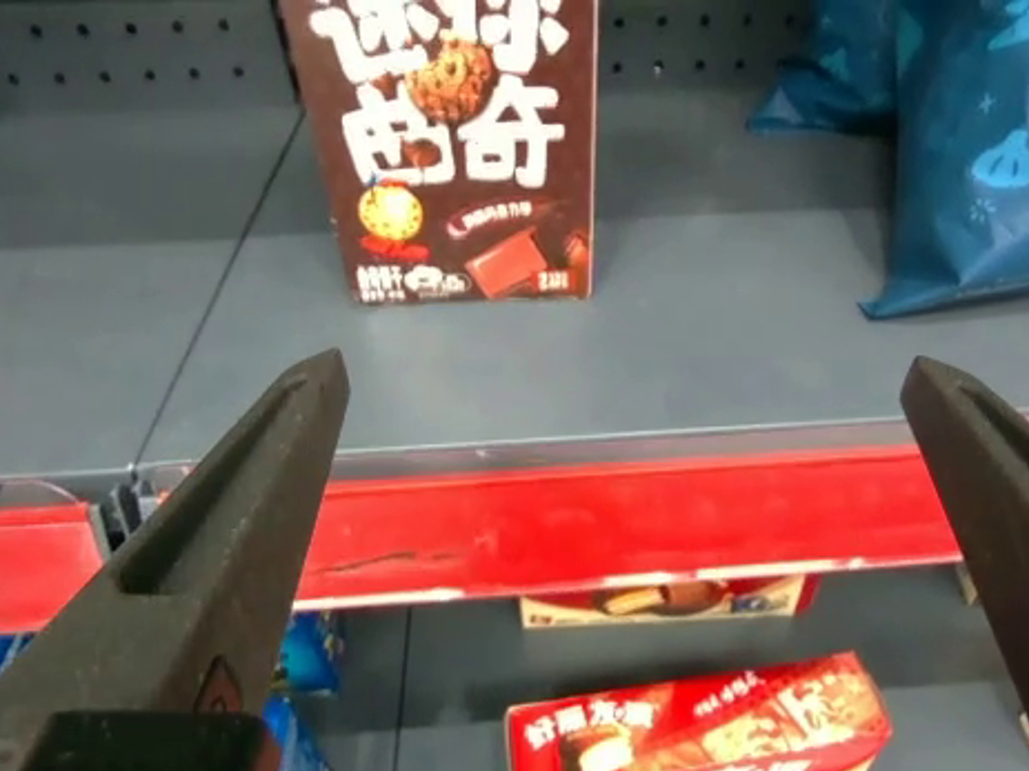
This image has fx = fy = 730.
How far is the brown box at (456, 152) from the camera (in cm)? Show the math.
Physical size ≈ 8.6 cm
Edges: (321, 152), (592, 152)
Apparent size = 592 − 321 = 271 px
Distance from the camera = focal length × physical size ÷ apparent size = 730 × 8.6 ÷ 271 = 23.2 cm
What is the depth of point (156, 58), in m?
0.398
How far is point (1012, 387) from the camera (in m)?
0.231
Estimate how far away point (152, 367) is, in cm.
24.6
